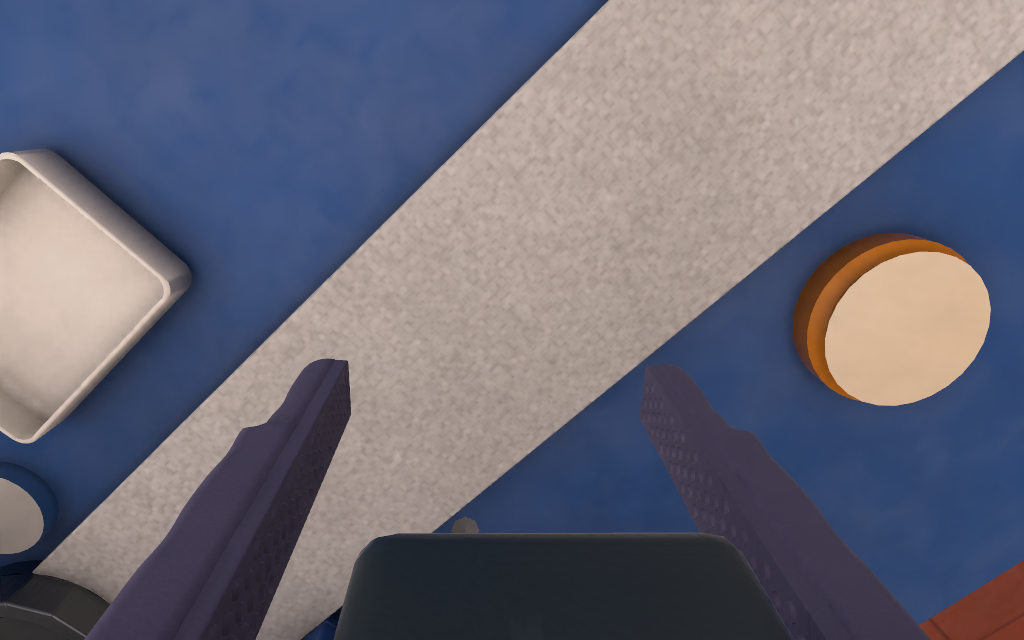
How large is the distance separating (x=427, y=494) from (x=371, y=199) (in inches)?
7.29

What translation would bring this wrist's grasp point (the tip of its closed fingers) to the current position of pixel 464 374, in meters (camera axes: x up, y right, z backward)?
(-0.013, -0.024, -0.186)

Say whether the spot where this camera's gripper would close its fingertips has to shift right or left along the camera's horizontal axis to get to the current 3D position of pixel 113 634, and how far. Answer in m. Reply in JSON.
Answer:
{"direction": "left", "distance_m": 0.046}

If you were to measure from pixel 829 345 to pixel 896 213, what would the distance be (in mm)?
86

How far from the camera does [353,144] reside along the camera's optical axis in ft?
1.05

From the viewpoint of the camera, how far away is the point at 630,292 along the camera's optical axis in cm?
33.9

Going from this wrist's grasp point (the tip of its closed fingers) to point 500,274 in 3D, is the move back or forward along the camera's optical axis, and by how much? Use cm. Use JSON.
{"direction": "forward", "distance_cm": 16.6}

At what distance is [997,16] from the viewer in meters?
0.30

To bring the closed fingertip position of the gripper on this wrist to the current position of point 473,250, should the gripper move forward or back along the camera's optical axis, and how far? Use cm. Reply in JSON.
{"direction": "forward", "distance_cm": 16.1}

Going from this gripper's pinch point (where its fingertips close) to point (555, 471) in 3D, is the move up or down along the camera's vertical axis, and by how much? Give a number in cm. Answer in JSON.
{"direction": "down", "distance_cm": 8.0}

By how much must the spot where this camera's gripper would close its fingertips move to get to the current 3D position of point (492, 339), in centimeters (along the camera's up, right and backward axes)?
(0.8, -0.7, -17.9)

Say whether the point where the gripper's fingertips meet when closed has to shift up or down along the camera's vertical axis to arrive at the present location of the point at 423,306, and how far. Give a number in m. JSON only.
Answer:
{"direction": "up", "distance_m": 0.027}

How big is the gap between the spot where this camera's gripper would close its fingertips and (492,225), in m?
0.17

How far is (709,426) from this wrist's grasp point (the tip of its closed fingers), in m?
0.06

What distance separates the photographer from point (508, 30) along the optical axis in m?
0.30

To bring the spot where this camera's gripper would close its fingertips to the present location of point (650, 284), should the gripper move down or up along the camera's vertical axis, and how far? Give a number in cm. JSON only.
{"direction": "up", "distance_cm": 3.9}

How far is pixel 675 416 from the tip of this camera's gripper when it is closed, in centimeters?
5.0

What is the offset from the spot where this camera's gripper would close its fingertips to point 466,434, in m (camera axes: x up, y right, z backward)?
(-0.051, -0.024, -0.199)

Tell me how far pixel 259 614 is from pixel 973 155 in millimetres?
404

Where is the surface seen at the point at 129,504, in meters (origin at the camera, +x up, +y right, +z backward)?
(-0.115, -0.239, -0.376)
